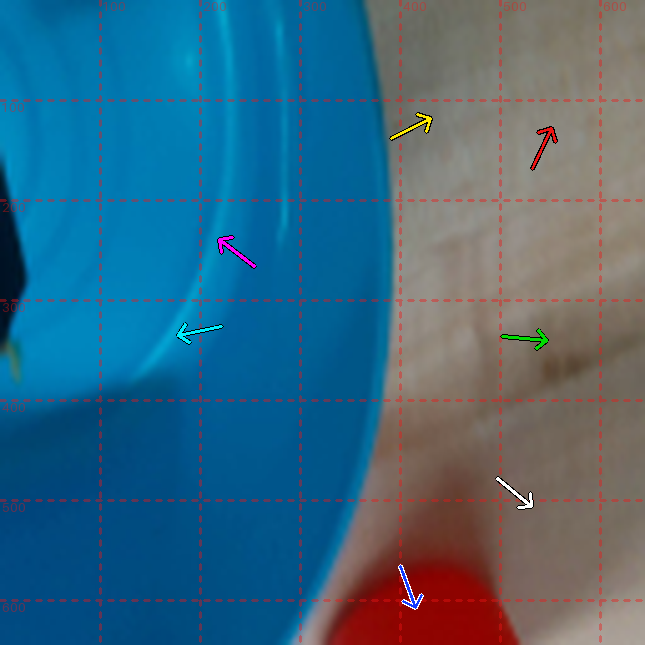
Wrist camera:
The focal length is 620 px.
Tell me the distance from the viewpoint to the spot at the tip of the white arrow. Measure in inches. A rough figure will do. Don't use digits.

Six inches.

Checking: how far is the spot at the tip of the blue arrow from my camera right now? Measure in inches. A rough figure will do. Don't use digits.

Six inches.

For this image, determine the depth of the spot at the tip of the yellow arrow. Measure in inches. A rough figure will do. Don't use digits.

Five inches.

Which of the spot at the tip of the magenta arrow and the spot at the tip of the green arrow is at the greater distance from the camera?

The spot at the tip of the green arrow.

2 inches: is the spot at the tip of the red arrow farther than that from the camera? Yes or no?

Yes.

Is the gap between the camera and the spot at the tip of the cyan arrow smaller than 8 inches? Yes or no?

Yes.

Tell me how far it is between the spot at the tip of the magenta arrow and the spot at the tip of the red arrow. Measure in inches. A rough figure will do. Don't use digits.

Three inches.

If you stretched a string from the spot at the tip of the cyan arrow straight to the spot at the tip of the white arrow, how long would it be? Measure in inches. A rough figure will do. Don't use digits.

Four inches.

